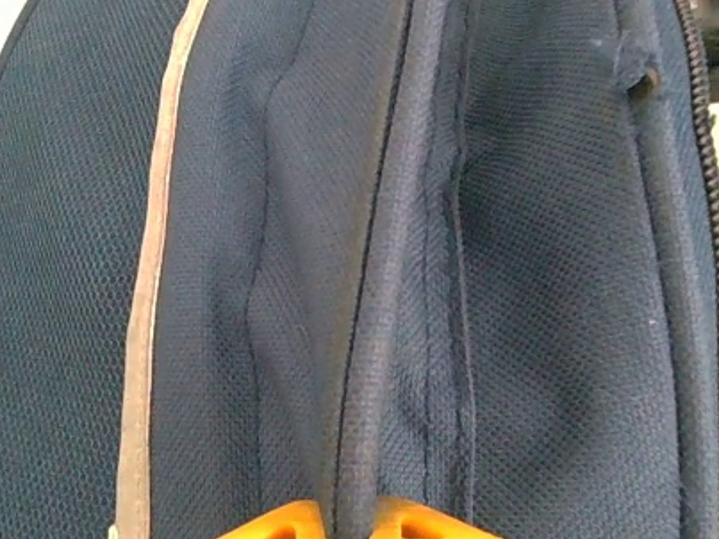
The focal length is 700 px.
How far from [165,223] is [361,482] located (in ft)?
0.24

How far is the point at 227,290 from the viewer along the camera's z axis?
129 mm

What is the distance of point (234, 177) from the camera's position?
13.6 centimetres

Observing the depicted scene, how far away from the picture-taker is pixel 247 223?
133 millimetres

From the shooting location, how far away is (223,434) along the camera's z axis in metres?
0.12

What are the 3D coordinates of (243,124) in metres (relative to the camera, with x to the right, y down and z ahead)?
(-0.023, -0.029, 0.140)

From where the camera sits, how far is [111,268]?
0.16 metres

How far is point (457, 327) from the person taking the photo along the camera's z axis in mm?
122

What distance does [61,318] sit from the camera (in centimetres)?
16.2

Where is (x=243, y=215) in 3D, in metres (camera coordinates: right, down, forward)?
(-0.022, -0.010, 0.133)

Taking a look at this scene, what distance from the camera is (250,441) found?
0.387ft

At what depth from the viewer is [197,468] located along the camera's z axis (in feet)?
0.39

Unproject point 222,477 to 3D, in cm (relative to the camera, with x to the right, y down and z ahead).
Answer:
(-2.3, 3.5, 11.7)
